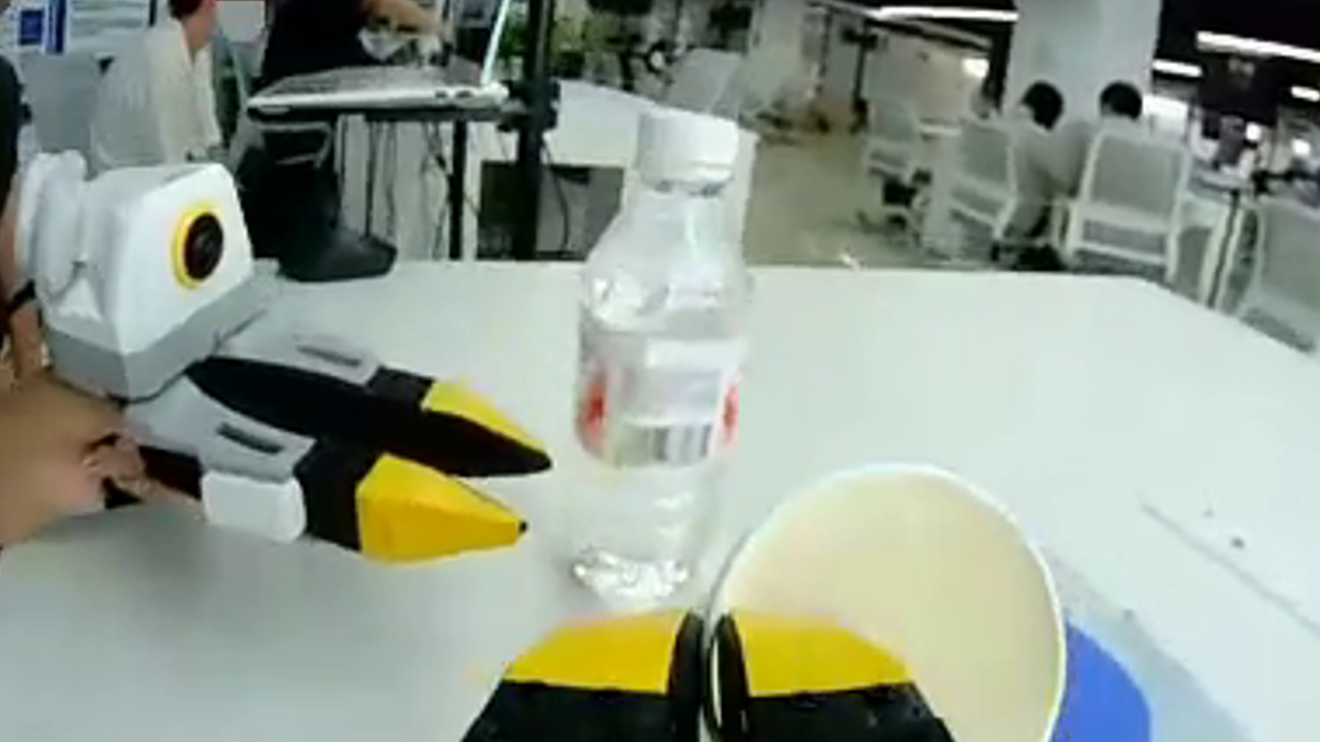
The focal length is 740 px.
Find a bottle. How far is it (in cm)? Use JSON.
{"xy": [663, 287], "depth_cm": 22.8}
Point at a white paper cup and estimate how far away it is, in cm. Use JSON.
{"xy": [893, 552], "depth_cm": 13.4}
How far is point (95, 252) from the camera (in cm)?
17.0
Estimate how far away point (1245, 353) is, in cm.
70.6
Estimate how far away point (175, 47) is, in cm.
132.1
